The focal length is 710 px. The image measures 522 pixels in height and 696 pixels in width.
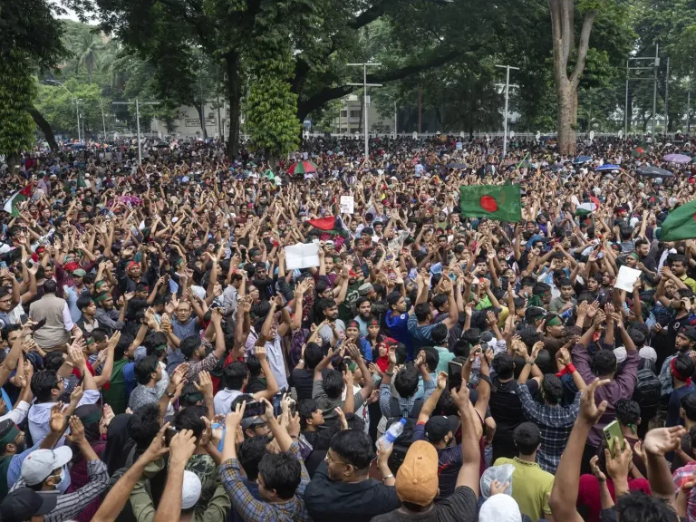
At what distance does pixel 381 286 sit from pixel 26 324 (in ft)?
12.1

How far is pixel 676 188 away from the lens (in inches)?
630

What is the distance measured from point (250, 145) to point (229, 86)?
5654 mm

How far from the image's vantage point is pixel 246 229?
430 inches

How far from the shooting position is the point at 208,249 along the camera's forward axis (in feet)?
30.4

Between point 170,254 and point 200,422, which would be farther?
point 170,254

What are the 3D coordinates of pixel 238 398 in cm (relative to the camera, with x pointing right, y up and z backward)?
(-69, -86, -441)

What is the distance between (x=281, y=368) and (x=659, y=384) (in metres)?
3.01

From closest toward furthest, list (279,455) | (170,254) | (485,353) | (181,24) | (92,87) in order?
(279,455)
(485,353)
(170,254)
(181,24)
(92,87)

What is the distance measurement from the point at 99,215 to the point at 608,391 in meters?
10.9

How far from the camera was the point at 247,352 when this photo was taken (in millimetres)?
6261

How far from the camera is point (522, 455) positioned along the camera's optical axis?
3779 mm

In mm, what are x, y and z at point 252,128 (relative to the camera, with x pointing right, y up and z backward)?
(-3470, 4815, -25531)

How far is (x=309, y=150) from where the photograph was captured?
38006 mm

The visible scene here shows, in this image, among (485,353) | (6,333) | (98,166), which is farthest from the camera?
(98,166)

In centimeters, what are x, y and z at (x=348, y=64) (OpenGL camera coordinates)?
(2, 779, -2799)

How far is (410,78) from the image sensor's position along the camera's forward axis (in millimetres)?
40054

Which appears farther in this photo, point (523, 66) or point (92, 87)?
point (92, 87)

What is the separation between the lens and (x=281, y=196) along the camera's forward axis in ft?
50.1

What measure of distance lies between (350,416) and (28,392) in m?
2.21

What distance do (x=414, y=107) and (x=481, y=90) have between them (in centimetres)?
1356

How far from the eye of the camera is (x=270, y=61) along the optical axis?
81.0 feet

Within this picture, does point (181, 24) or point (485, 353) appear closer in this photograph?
point (485, 353)
